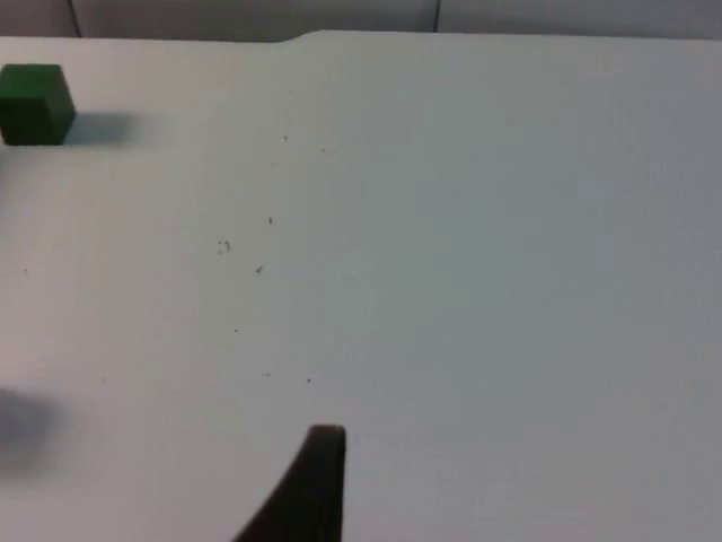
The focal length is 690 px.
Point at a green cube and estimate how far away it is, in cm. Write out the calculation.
Position in the image: (34, 104)
Edges: (38, 63), (38, 145)
Span in the image = 145 - 63 = 82 px
True span ≈ 7.0 cm
Depth = focal length × true span / span in the image = 690 × 7.0 / 82 = 58.9 cm
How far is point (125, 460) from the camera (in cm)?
41.3
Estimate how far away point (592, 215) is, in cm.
56.4
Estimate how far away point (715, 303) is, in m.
0.505
